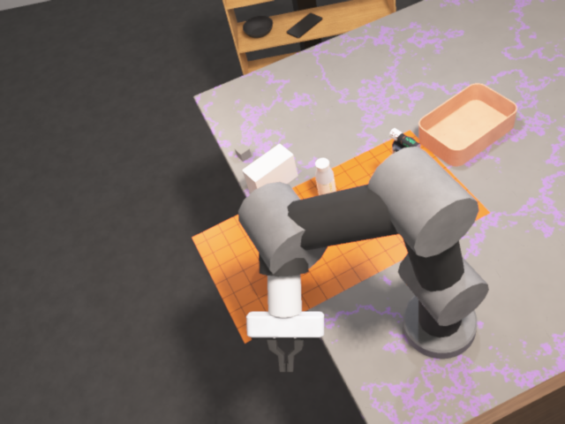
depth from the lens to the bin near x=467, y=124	1.5 m
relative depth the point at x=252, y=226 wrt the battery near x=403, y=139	-0.3 m
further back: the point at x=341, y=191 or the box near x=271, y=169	the box near x=271, y=169
